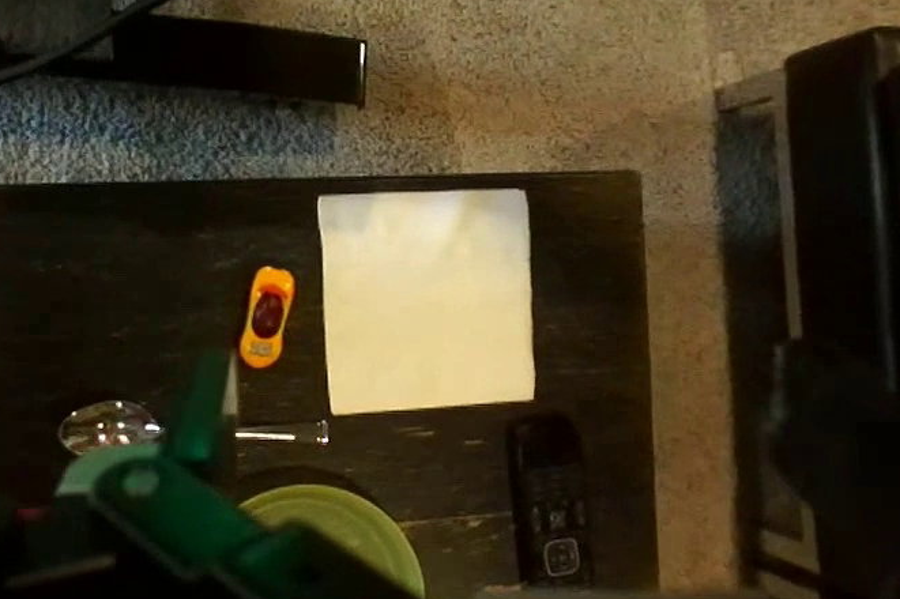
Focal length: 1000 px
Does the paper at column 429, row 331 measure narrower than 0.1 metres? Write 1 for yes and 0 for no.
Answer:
0
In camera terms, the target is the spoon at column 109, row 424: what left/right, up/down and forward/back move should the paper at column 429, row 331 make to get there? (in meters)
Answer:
0.234 left; 0.063 down; 0.053 back
